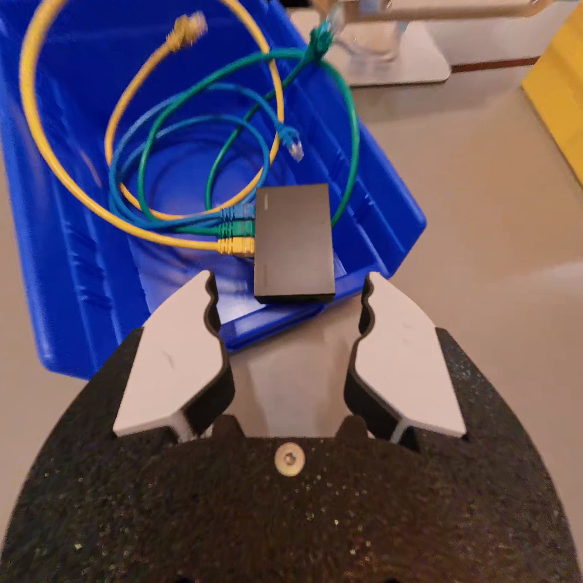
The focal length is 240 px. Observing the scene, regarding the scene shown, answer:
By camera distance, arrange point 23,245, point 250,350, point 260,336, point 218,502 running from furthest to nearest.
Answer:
1. point 250,350
2. point 260,336
3. point 23,245
4. point 218,502

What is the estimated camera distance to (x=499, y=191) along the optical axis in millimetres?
310

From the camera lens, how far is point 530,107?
37.2 cm

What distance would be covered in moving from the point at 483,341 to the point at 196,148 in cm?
36.6

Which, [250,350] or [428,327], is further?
[250,350]

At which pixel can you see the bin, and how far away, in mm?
(79, 284), 142 mm

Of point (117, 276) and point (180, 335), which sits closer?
point (180, 335)

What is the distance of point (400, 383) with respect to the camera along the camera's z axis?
6.8 centimetres

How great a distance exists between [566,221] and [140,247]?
0.493 metres

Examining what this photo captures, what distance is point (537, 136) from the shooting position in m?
0.352

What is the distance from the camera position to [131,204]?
24.3 centimetres

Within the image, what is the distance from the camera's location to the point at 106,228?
0.200m

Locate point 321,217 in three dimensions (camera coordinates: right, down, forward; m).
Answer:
(0.021, -0.051, 0.169)

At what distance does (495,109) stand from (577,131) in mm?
105

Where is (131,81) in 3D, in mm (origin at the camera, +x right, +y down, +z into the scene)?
(-159, -209, 244)

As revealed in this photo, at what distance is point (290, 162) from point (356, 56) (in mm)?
240

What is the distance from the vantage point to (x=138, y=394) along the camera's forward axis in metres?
0.065

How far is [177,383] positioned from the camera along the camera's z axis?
0.223 ft
